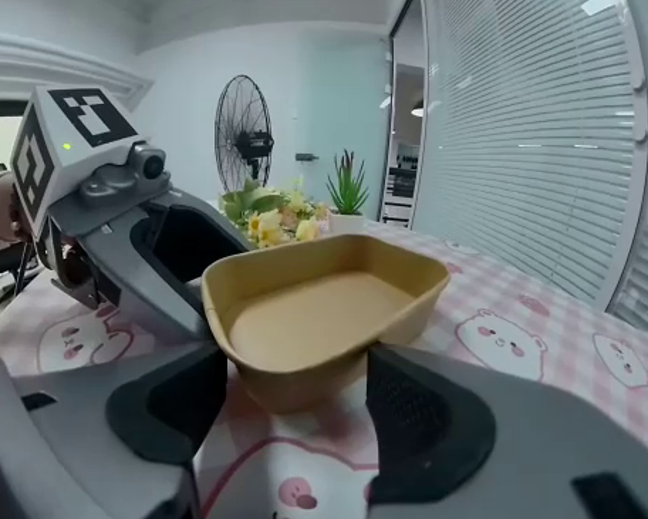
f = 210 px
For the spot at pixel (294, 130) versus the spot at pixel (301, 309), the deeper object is the spot at pixel (294, 130).
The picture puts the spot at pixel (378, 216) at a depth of 2.25 m.
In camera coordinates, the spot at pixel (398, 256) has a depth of 0.15 m.
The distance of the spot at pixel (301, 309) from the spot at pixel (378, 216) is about 2.23 m.
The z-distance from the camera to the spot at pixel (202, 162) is 1.97 m.
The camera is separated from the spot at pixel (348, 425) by 0.10 m.
